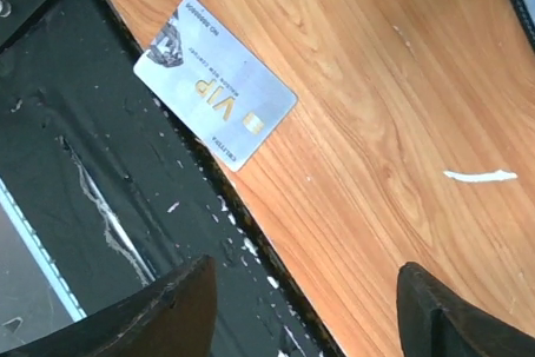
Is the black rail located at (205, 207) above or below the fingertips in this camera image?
above

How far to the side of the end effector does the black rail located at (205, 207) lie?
61 millimetres to the left

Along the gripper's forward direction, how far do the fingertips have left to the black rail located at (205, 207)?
99 millimetres

